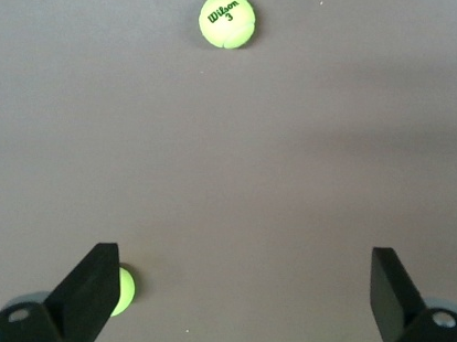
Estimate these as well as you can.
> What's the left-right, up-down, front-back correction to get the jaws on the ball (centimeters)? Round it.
4 centimeters to the left, 14 centimeters up, 36 centimeters forward
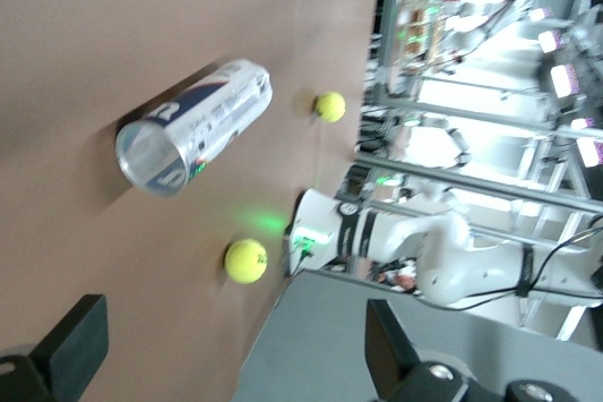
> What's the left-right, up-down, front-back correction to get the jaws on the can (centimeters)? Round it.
5 centimeters to the left, 7 centimeters up, 23 centimeters forward
